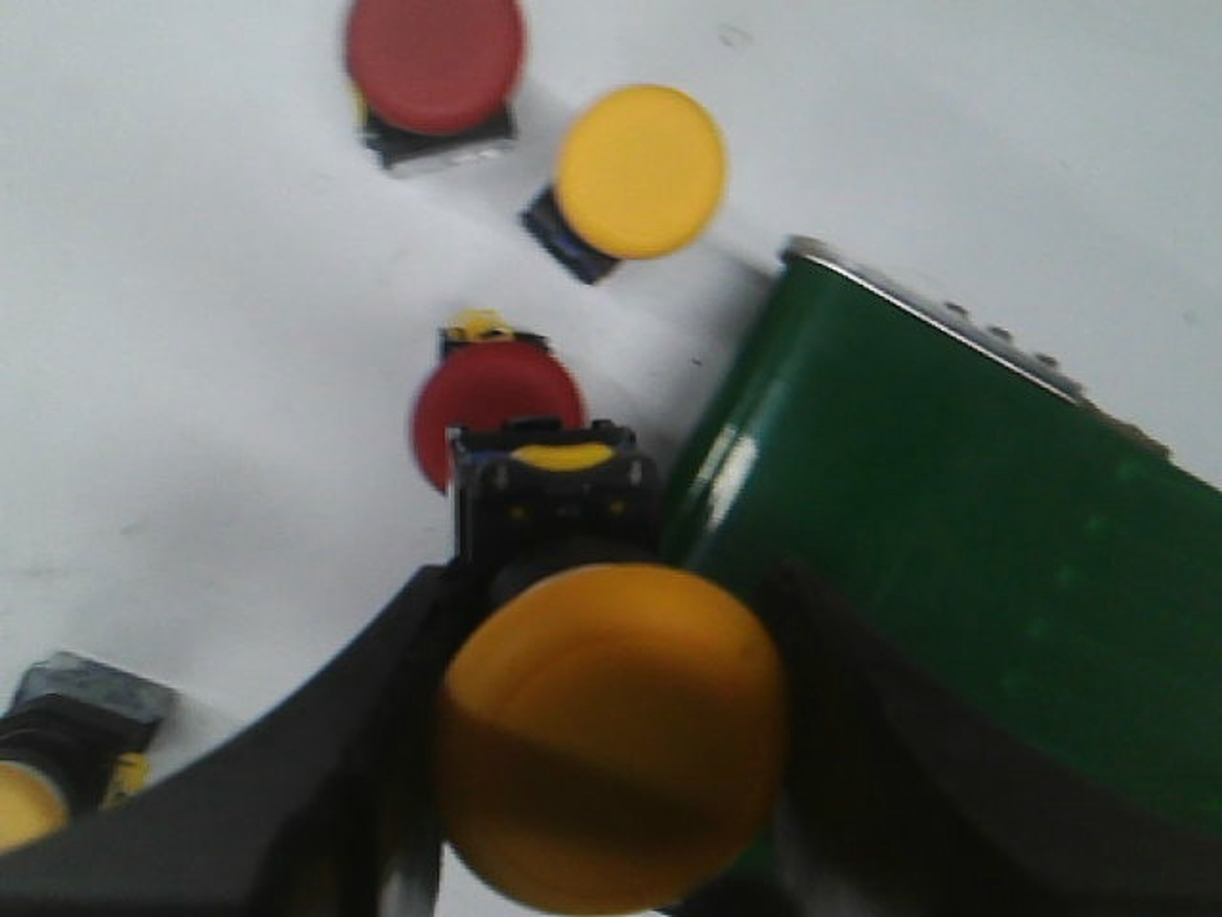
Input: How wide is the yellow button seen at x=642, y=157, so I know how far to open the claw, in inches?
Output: The yellow button seen at x=642, y=157: about 1.4 inches.
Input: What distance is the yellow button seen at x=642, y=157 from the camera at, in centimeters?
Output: Roughly 20.5 centimeters.
